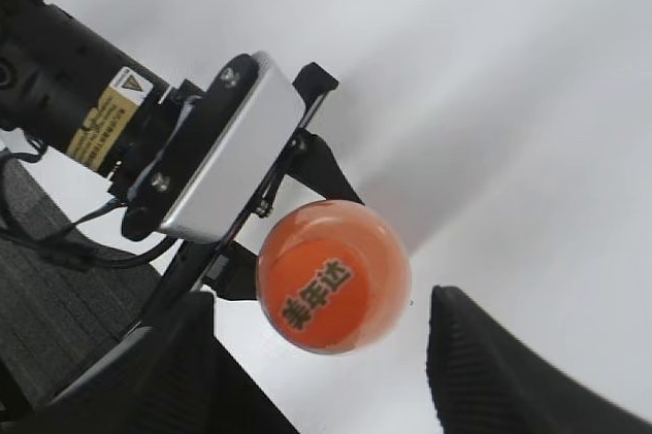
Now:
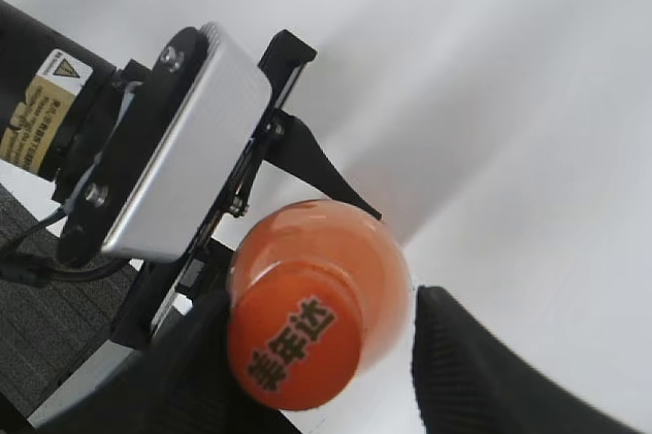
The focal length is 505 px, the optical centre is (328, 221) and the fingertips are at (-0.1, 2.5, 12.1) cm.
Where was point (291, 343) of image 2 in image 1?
[316, 292]
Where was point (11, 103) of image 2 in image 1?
[85, 108]
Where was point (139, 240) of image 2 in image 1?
[192, 220]
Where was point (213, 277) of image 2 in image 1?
[235, 272]
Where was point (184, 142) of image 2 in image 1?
[234, 143]
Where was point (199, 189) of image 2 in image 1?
[242, 182]
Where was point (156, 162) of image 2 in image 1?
[211, 157]
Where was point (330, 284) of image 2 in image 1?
[349, 251]
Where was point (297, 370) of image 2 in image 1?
[320, 314]
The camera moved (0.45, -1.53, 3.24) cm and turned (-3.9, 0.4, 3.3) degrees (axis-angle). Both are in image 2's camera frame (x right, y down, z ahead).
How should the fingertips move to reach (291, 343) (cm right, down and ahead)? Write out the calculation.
Same point in image 1: (316, 292)
Lens distortion: small
Without the rotation = (316, 292) rotated by (3.9, -0.4, -3.3) degrees = (316, 258)
Parallax in y = 258 - 343 = -85 px
Pixels from centre = 258 - 221 = 37 px
Depth = (focal length * move down - pixels from centre * move ahead) / parallax = (505 * (-1.53) - 37 * 3.24) / (-85) = (-772.65 - 119.88) / (-85) = -892.53 / (-85) = 10.5 cm
Right of the camera = (x - centre x) * depth / focal length = (291 - 328) * 10.5 / 505 = -0.8 cm
Down from the camera = (y - centre y) * depth / focal length = (343 - 221) * 10.5 / 505 = 2.5 cm
From the fingertips = (right, down, depth) - fingertips = (-0.8, 2.5, 10.5) - (-0.1, 2.5, 12.1) = (-0.7, 0.0, -1.6) cm
Between the fingers? yes
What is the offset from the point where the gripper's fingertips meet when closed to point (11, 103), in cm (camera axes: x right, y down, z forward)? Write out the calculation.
Same point in image 1: (85, 108)
Lens distortion: small
Without the rotation = (85, 108) rotated by (3.9, -0.4, -3.3) degrees = (69, 86)
Parallax in x = 69 - 11 = 58 px
Pixels from centre = 69 - 328 = -259 px
Depth = (focal length * move right - pixels from centre * move ahead) / parallax = (505 * 0.45 - (-259) * 3.24) / 58 = (227.25 - (-839.16)) / 58 = 1066.41 / 58 = 18.4 cm
Right of the camera ≈ -11.4 cm
Down from the camera ≈ -4.3 cm
From the fingertips = (right, down, depth) - fingertips = (-11.4, -4.3, 18.4) - (-0.1, 2.5, 12.1) = (-11.3, -6.8, 6.3) cm
Between the fingers? no
